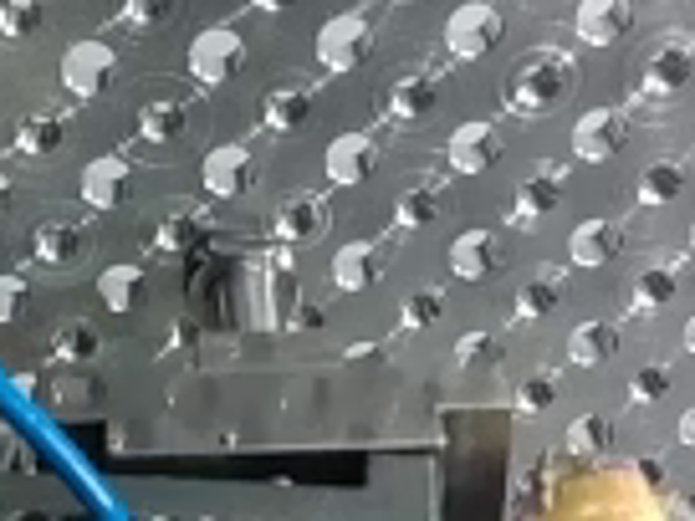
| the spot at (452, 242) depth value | 25.9 cm. |
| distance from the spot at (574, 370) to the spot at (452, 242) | 3.5 cm. |
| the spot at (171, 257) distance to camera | 25.6 cm. |
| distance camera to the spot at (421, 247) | 25.9 cm. |
